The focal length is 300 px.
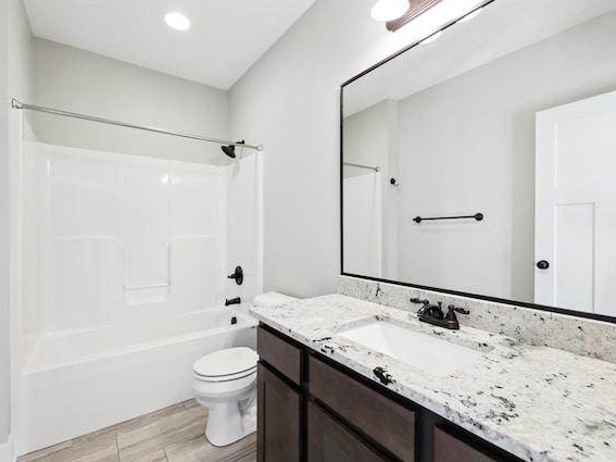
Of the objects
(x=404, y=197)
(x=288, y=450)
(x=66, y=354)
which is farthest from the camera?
(x=66, y=354)

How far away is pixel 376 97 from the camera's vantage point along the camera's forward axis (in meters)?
1.48

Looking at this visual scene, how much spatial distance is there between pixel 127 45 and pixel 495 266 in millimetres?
2861

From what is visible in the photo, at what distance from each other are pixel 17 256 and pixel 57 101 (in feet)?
4.55

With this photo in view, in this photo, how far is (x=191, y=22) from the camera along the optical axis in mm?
2021

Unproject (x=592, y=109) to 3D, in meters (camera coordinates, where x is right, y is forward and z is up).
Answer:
(0.79, 0.83, 0.34)

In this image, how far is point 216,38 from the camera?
2195 millimetres

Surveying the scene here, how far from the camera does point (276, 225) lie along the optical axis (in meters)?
2.25

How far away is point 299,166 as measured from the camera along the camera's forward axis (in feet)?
6.57

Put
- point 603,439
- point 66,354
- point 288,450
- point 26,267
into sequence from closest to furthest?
point 603,439
point 288,450
point 26,267
point 66,354

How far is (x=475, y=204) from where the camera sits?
3.64ft

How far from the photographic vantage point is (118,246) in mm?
2511

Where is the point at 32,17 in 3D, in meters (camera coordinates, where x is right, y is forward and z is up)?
(-1.85, 1.98, 1.43)

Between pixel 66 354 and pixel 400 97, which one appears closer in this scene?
pixel 400 97

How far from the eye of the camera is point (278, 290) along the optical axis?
7.23 ft

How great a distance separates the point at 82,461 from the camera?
1557 millimetres

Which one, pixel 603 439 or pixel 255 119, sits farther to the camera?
pixel 255 119

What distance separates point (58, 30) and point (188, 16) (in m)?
1.01

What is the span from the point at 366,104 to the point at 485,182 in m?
0.73

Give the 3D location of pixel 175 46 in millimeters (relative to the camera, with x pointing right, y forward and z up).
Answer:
(-1029, 2295, 1433)

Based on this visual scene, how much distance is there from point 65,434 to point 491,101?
107 inches

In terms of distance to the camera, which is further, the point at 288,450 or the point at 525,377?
the point at 288,450

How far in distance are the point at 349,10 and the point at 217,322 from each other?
2.64 metres
